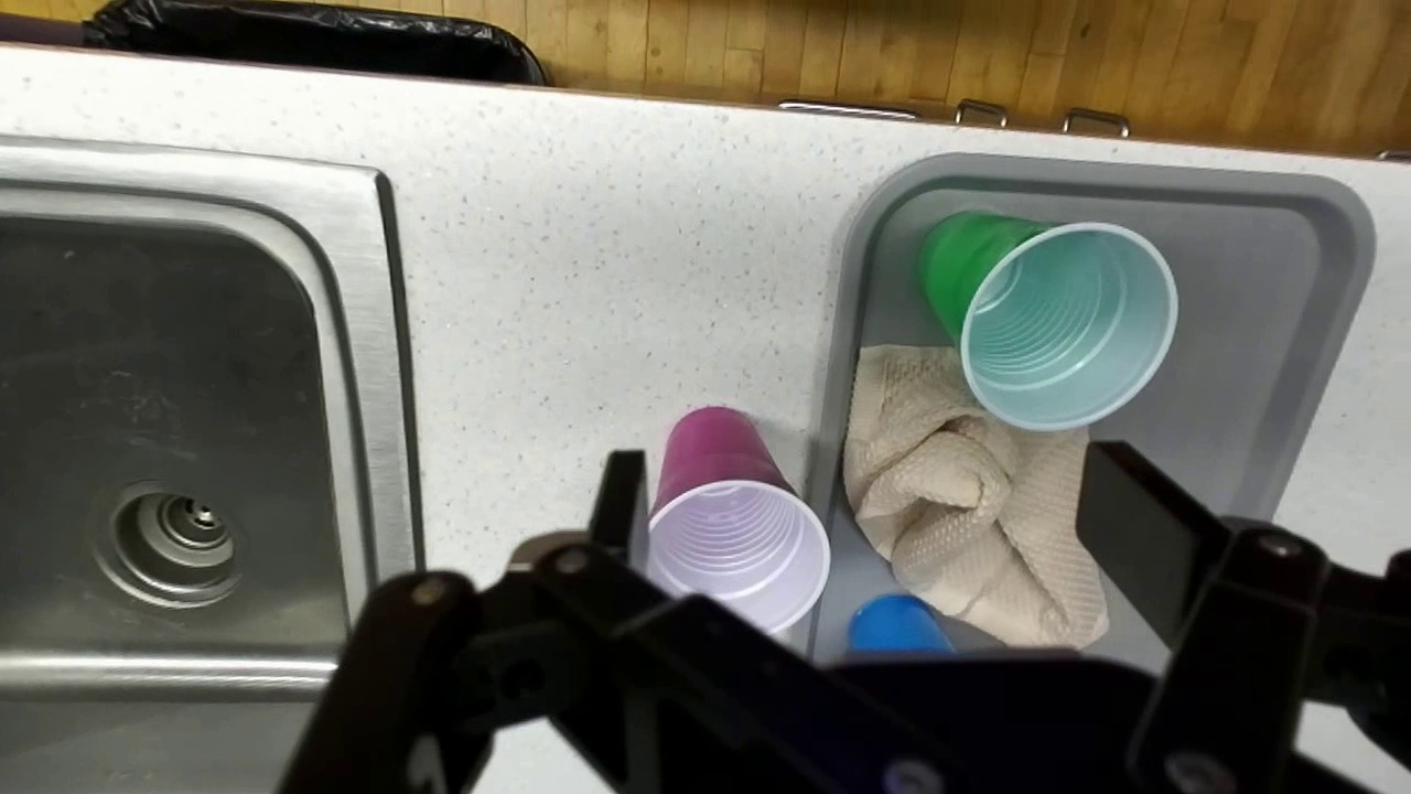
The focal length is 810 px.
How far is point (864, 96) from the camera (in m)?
1.224
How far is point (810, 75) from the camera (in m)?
1.204
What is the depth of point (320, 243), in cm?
41.6
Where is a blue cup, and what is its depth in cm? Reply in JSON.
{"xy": [897, 625], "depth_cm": 50.6}
